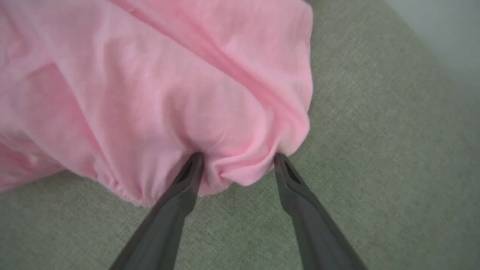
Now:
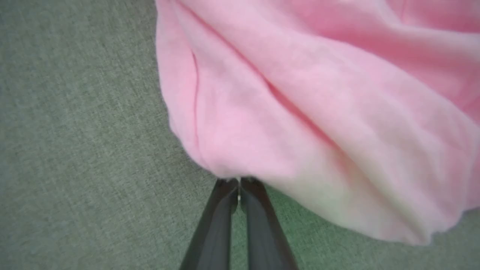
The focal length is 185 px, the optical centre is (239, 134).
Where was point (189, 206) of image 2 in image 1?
[109, 220]
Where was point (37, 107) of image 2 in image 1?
out of view
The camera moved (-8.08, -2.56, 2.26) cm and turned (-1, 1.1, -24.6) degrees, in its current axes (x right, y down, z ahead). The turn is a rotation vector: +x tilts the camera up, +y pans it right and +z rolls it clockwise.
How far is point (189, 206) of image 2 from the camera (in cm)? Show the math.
Same point in image 1: (109, 220)
Lens distortion: small
Without the rotation = (109, 220) rotated by (1, -1.1, 24.6) degrees = (81, 154)
Shift in x = 81 - 189 = -108 px
Pixels from centre = 81 - 239 = -158 px
Depth = (focal length * move right - pixels from centre * move ahead) / shift = (185 * (-8.08) - (-158) * 2.26) / (-108) = (-1494.8 - (-357.08)) / (-108) = -1137.72 / (-108) = 10.5 cm
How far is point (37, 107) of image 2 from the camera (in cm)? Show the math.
Same point in image 1: out of view, so can't triangulate
Depth ~ 9.2 cm
